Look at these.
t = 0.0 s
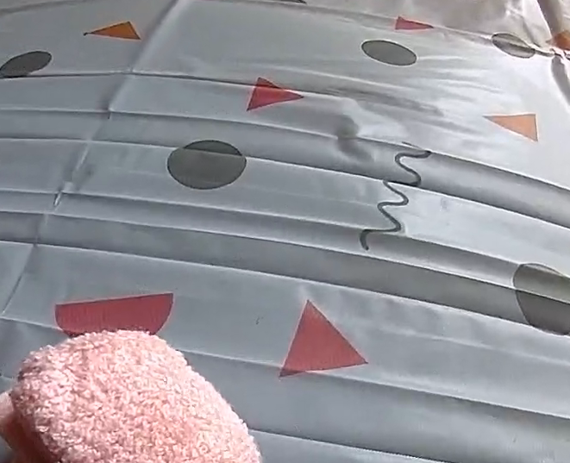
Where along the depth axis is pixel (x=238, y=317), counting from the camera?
6.3 inches
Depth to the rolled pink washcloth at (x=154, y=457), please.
3.7 inches
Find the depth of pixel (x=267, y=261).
6.9 inches
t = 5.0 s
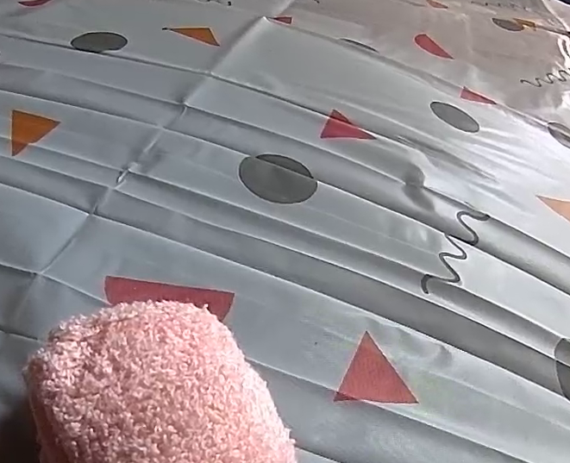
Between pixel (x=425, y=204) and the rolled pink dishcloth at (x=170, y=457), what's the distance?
6.5 inches
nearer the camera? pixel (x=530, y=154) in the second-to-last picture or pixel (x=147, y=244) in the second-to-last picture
pixel (x=147, y=244) in the second-to-last picture
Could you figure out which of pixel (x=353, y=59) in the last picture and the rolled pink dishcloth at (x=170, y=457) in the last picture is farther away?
pixel (x=353, y=59) in the last picture
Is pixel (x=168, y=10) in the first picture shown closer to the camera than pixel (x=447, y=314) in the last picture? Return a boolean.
false
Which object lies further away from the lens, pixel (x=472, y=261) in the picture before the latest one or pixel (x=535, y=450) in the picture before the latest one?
pixel (x=472, y=261) in the picture before the latest one
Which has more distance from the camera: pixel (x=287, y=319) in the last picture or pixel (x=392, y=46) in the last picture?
pixel (x=392, y=46) in the last picture
